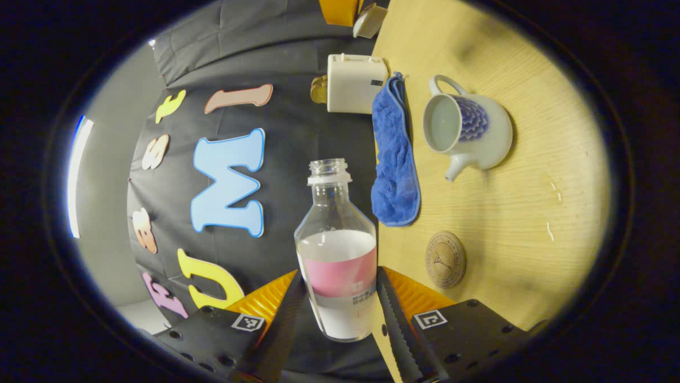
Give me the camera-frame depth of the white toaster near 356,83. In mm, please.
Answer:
397
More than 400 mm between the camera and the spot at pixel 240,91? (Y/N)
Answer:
Y
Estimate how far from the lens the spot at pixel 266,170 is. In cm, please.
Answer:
54.1
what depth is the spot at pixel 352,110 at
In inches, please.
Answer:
21.1
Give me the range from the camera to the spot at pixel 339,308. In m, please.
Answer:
0.108
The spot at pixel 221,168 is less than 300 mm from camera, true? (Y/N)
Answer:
N
